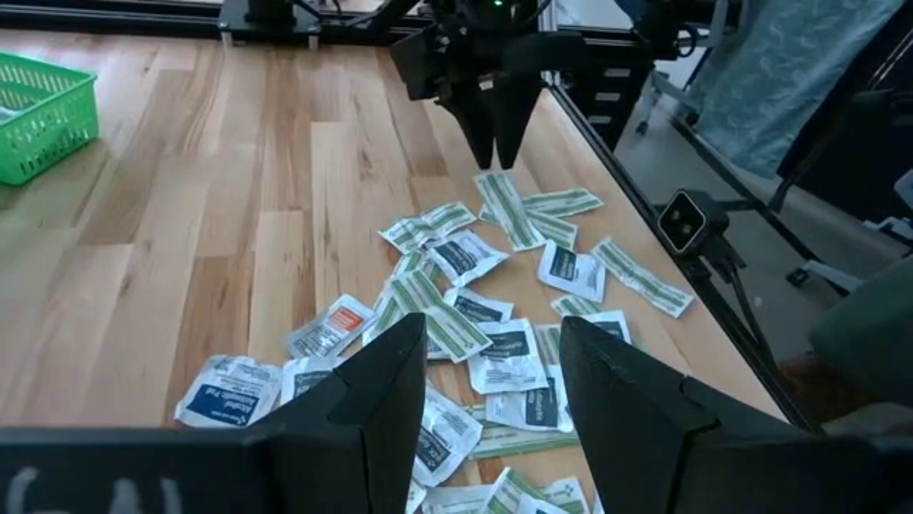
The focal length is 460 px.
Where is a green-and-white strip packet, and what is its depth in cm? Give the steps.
Location: (666, 297)
Edge pixels: (596, 246), (685, 309)
Apparent size = √((685 − 596)² + (309 − 246)²) = 109 px
Actual size ≈ 8.9 cm
Distance = focal length × actual size / apparent size = 460 × 8.9 / 109 = 37.6 cm
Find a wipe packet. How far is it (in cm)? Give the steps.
Location: (230, 399)
Edge pixels: (187, 391), (278, 391)
Apparent size = 278 − 187 = 91 px
Actual size ≈ 5.3 cm
Distance = focal length × actual size / apparent size = 460 × 5.3 / 91 = 26.8 cm
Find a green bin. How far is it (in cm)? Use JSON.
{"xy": [49, 113], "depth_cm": 37.0}
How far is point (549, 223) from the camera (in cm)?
43.2
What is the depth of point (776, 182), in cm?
223.1
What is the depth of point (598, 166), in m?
0.51
